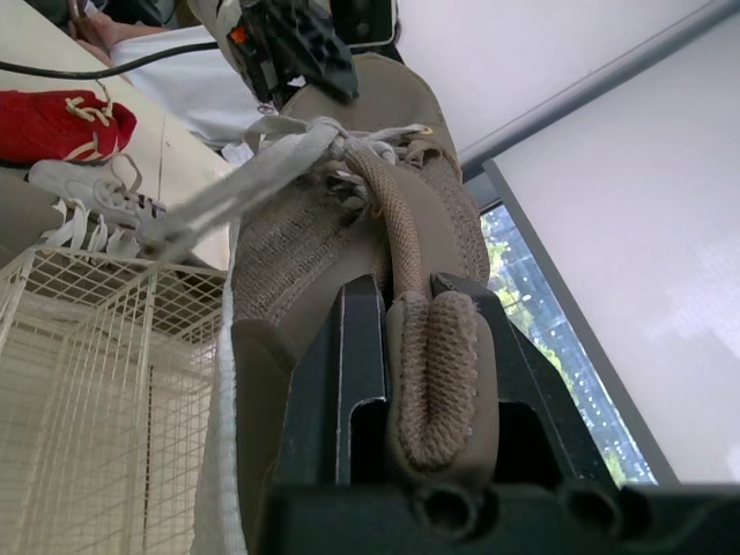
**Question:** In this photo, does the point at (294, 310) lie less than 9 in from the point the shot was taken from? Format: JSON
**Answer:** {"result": true}

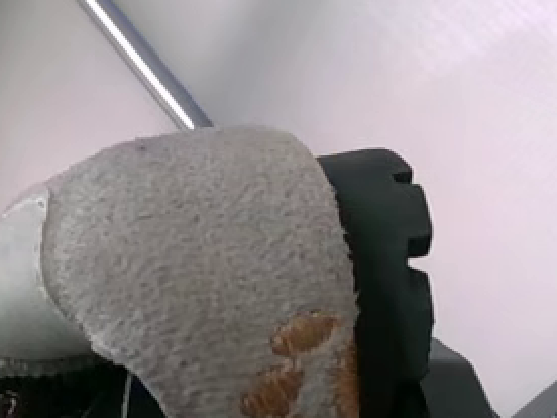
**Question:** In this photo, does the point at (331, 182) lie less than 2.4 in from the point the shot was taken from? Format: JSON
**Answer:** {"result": false}

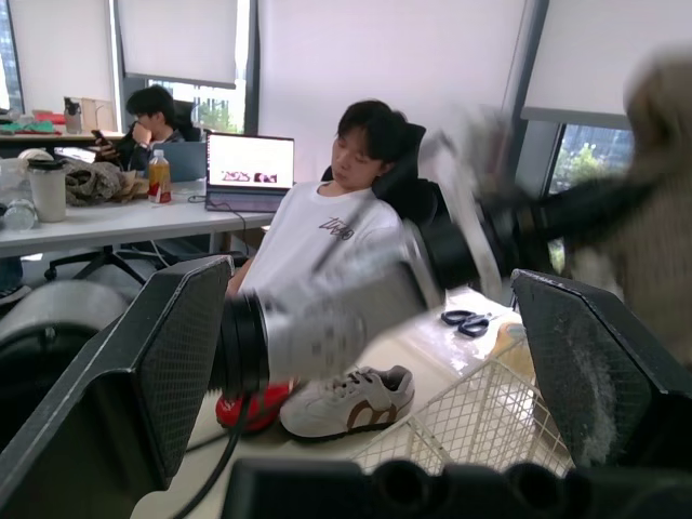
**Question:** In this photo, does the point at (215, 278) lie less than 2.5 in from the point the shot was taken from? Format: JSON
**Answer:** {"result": false}

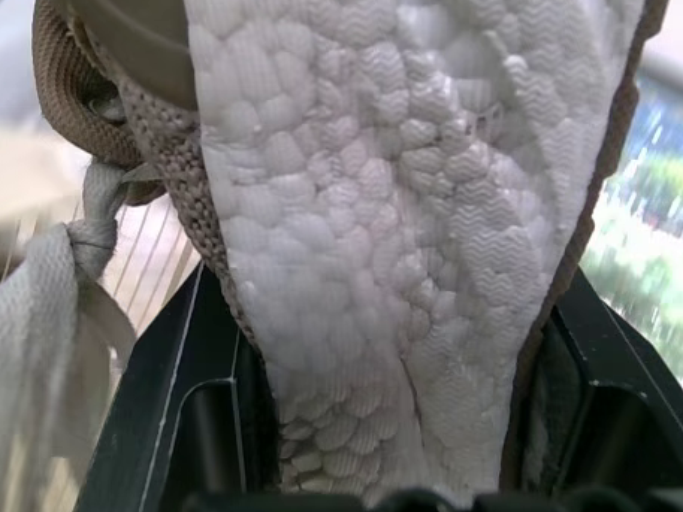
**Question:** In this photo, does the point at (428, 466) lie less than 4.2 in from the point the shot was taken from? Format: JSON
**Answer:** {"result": true}

